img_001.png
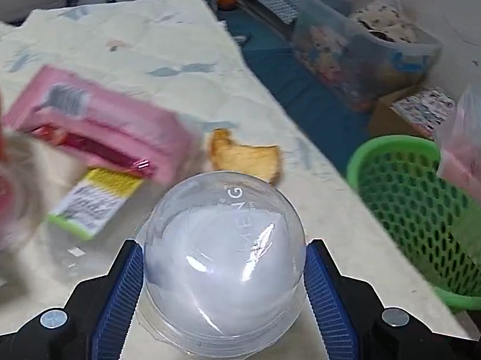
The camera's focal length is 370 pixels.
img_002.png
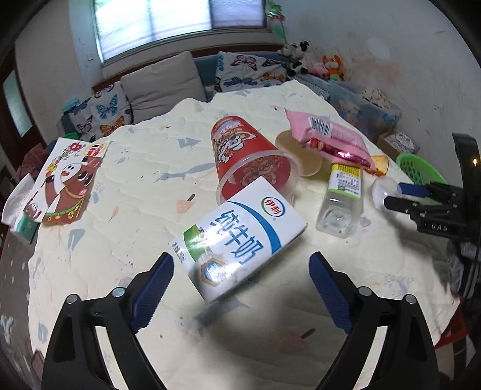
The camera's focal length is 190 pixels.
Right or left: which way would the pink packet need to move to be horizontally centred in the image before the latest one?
right
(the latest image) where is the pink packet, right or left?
right
